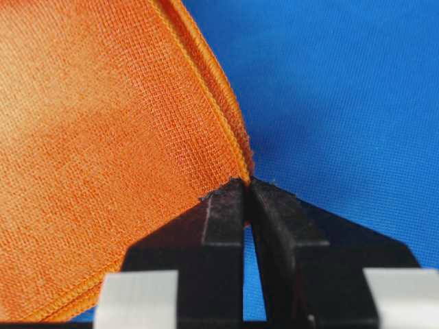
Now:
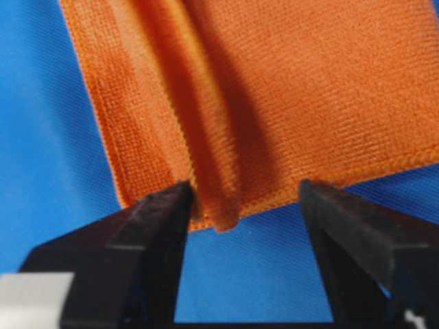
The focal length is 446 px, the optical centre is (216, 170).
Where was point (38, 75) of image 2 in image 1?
out of view
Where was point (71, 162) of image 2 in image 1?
out of view
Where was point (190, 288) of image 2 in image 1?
out of view
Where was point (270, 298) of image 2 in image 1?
out of view
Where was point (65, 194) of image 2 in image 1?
out of view
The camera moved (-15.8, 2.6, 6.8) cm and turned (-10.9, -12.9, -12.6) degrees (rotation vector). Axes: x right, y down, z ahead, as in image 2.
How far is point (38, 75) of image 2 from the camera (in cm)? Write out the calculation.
In image 1: out of view, so can't triangulate
Depth ≈ 20.9 cm
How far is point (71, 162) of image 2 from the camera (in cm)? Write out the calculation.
In image 1: out of view, so can't triangulate
Depth ≈ 20.7 cm
